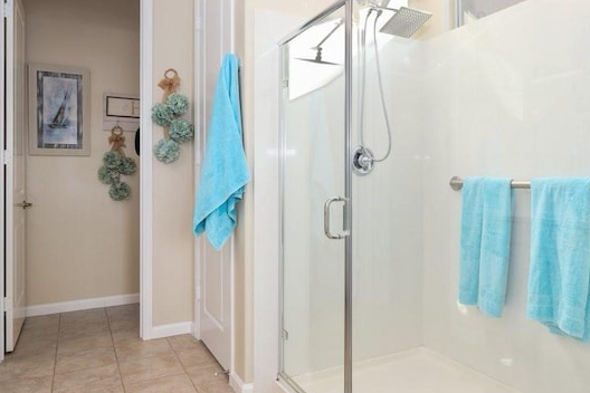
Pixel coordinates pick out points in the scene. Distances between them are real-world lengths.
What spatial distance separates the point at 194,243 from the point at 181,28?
4.97 ft

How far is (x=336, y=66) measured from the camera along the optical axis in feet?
6.31

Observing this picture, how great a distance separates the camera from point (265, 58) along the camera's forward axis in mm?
2231

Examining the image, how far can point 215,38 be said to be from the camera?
8.63ft

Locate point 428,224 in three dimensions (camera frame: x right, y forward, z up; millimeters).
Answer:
(582, 1900, -124)

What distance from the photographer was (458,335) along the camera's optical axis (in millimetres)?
1845

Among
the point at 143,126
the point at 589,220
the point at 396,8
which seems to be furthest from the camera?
the point at 143,126

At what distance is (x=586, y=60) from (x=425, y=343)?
1.29 metres

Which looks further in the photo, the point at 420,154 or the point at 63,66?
the point at 63,66

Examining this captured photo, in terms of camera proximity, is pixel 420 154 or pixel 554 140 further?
pixel 420 154

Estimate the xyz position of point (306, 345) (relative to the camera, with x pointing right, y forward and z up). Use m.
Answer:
(0.06, 2.15, -0.72)

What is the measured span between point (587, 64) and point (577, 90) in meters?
0.10

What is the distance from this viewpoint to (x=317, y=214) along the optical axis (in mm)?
2101

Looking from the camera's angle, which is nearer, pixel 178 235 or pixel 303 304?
pixel 303 304

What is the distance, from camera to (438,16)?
5.82 ft

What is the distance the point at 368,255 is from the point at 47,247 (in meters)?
2.85

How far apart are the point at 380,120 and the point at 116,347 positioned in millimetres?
2241

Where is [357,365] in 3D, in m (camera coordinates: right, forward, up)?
(0.26, 1.88, -0.71)

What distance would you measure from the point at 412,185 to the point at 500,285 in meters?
0.53

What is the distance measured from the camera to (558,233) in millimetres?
1459

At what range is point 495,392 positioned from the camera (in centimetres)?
172

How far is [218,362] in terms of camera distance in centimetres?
265

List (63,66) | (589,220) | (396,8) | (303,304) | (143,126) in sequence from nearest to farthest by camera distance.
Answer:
1. (589,220)
2. (396,8)
3. (303,304)
4. (143,126)
5. (63,66)
